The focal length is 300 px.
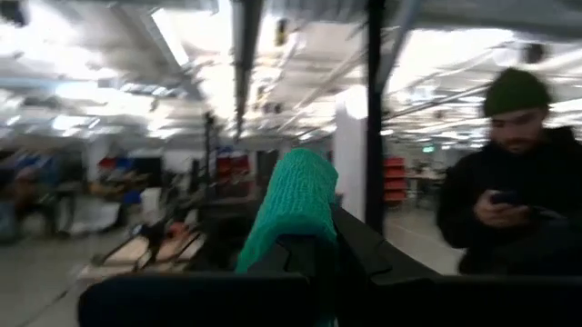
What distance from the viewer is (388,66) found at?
54.8 centimetres

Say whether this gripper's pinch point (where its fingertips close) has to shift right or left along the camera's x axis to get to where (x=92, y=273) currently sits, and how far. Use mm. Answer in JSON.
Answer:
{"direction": "left", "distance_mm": 1281}

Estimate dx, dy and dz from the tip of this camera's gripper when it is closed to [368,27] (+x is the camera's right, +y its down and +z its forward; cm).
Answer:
(14.3, -29.8, 48.0)

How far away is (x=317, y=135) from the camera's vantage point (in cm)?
560.6

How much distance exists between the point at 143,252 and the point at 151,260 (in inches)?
6.36

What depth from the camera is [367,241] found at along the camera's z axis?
2.89 inches

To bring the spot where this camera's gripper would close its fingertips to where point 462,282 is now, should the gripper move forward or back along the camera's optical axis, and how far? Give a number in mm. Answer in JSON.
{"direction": "back", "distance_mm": 75}

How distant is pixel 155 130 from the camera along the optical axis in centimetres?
510.4

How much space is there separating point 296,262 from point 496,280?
0.123 feet

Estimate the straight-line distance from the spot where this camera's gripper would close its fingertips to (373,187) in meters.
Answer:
0.498

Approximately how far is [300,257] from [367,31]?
2.036 feet

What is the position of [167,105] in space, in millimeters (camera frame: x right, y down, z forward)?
(-2201, -1060, 5165)

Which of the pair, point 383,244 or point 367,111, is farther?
point 367,111

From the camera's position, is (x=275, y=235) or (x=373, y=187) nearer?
(x=275, y=235)

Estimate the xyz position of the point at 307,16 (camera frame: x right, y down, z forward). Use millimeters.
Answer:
(127, -1267, 2486)

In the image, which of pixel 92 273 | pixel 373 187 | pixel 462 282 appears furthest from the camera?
pixel 92 273

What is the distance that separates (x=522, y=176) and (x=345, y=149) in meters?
4.095

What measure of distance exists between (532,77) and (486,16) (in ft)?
8.528

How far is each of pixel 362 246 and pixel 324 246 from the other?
12 millimetres

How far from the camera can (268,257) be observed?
66 millimetres

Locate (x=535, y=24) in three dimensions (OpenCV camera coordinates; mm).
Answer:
(2342, -1373, 2816)

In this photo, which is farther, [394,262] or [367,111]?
[367,111]

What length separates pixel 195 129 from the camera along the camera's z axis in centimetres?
524.9

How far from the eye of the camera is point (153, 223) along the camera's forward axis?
2.089m

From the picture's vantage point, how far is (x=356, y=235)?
3.01 inches

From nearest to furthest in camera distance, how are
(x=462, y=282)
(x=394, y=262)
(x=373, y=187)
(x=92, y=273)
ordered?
(x=462, y=282), (x=394, y=262), (x=373, y=187), (x=92, y=273)

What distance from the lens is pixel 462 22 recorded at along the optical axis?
2775mm
